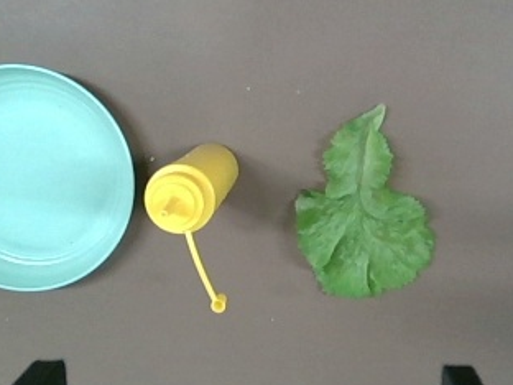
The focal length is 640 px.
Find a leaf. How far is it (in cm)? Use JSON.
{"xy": [365, 236], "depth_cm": 55.9}
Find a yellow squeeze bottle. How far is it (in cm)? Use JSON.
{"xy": [189, 186], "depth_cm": 41.4}
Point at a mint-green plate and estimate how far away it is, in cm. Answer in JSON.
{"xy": [18, 160], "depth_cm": 56.0}
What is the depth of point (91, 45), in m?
0.551
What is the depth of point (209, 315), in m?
0.583
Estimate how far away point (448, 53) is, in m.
0.545
